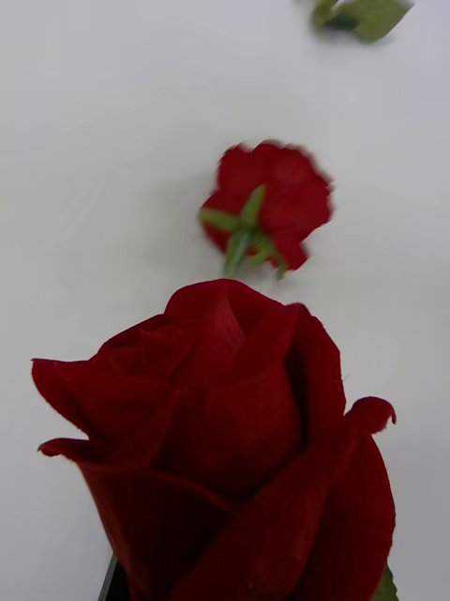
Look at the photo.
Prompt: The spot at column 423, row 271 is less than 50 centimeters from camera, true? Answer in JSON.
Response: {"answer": true}

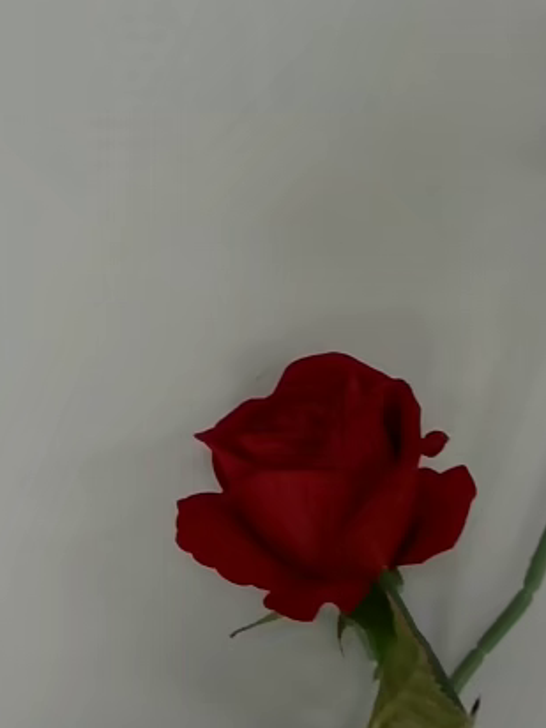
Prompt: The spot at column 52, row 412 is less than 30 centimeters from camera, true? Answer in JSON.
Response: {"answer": true}

